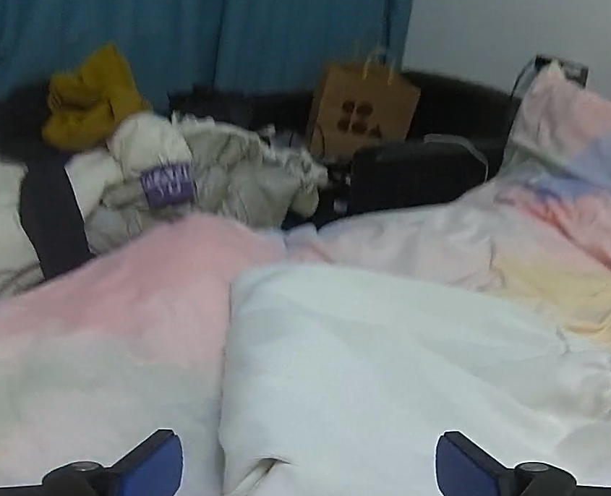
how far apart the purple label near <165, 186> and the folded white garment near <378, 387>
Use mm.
My estimate is 772 millimetres.
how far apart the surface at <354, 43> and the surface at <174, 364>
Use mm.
My estimate is 1668 millimetres.
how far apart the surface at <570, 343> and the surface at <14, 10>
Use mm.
My estimate is 1436 millimetres.
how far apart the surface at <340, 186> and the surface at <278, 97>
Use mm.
My estimate is 487 millimetres.
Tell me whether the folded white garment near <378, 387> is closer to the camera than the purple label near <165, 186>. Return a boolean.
True
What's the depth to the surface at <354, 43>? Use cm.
186.1 centimetres.
